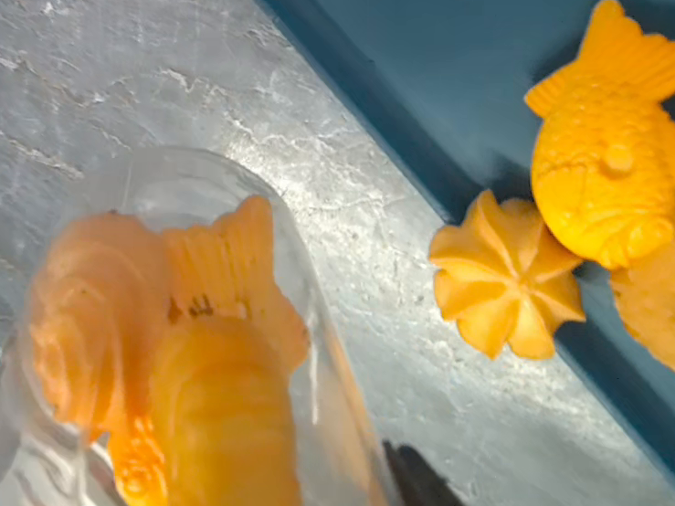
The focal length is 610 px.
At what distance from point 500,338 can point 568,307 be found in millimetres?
19

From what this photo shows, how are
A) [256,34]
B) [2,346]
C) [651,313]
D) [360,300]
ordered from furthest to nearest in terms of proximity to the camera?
[2,346], [360,300], [256,34], [651,313]

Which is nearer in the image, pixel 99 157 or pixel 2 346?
pixel 99 157

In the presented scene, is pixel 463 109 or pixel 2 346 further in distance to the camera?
pixel 2 346

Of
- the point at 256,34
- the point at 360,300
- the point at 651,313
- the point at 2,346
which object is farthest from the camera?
the point at 2,346

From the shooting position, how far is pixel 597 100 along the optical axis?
0.576 ft

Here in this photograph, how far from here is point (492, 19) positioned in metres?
0.19

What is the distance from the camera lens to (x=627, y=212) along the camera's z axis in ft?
0.58

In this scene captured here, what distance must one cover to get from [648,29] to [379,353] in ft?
0.42

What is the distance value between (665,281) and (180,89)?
15.8cm

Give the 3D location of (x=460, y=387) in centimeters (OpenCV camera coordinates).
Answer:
(3.8, 4.1, 24.1)

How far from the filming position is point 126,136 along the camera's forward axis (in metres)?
0.24

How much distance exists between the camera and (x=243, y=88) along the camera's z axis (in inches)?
8.66

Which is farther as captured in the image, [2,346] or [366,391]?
[2,346]

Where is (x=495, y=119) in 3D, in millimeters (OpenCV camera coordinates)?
(45, -38, 199)

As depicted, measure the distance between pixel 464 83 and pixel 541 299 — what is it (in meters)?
0.06

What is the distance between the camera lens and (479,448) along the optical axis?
0.25m

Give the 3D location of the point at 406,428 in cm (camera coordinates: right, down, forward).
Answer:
(2.1, 5.8, 25.5)

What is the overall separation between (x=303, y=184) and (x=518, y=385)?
0.299 feet

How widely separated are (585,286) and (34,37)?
22.3 centimetres

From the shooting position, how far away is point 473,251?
19.2 cm

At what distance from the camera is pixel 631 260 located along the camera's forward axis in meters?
0.18

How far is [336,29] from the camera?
201 mm
